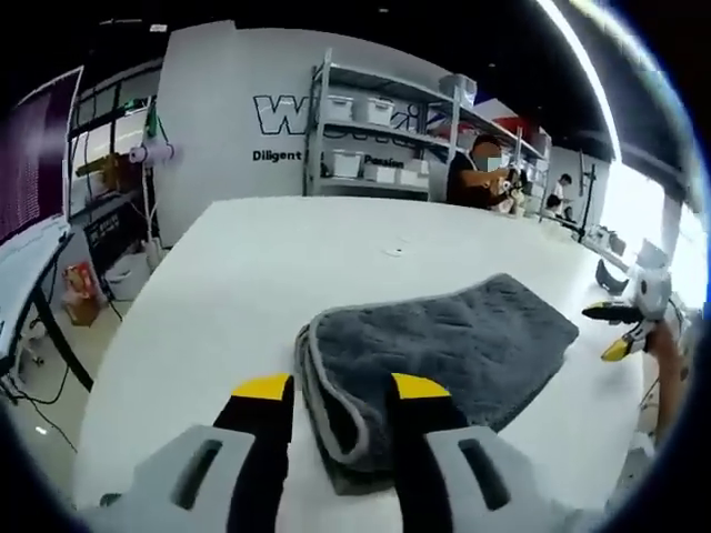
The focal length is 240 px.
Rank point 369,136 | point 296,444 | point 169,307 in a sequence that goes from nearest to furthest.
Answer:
point 296,444
point 169,307
point 369,136

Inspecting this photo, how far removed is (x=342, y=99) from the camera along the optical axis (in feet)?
5.618

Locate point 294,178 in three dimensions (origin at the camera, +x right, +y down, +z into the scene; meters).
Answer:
(-0.592, -1.005, 2.421)

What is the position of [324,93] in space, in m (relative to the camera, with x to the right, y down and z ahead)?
(-0.196, -1.470, 1.564)

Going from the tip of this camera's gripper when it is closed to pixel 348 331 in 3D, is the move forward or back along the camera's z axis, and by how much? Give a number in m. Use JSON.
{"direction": "forward", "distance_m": 0.080}

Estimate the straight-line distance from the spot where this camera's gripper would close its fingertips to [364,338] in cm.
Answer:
7.7

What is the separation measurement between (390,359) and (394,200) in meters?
0.999

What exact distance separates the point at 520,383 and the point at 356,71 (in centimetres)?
236.1

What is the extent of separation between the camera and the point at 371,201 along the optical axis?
966mm

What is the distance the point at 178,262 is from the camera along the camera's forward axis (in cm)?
35.4

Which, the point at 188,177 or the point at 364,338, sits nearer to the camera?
the point at 364,338

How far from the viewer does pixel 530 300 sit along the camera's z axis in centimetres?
26.6

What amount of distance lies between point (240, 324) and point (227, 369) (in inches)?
2.62

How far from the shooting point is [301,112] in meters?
2.093

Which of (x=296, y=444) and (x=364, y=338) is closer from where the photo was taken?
(x=296, y=444)

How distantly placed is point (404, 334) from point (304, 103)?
2666 millimetres

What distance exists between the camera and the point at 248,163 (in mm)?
2150

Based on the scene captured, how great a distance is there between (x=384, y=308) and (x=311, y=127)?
250.5cm

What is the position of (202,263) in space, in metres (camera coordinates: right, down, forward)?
(-0.260, -0.009, 0.362)

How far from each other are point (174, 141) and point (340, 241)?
238.6 cm

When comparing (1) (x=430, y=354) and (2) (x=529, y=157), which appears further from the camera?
(2) (x=529, y=157)

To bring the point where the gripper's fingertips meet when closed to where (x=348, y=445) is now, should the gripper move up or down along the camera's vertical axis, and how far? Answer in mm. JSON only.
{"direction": "down", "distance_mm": 55}

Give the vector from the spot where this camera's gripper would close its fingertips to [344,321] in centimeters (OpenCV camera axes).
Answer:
(-0.1, -0.1, 9.3)

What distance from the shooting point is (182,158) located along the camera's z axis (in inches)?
68.76

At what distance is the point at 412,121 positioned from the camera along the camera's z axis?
2555mm

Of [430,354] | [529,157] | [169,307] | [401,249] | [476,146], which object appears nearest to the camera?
[430,354]

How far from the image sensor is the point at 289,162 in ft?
7.610
